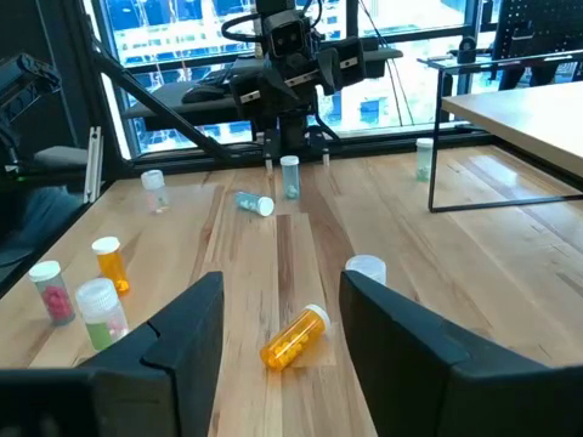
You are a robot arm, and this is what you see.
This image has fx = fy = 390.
Hey, the gripper's getting a bit close to the white cap @ (46, 268) — which way should it scoot sideways to back off?
Right
Hey, the gripper's getting a bit close to the orange bottle @ (295, 339) — which way should it scoot sideways to back off?
Left
In the image, is the white cap @ (46, 268) down or up with respect to the orange bottle @ (295, 339)?
Up
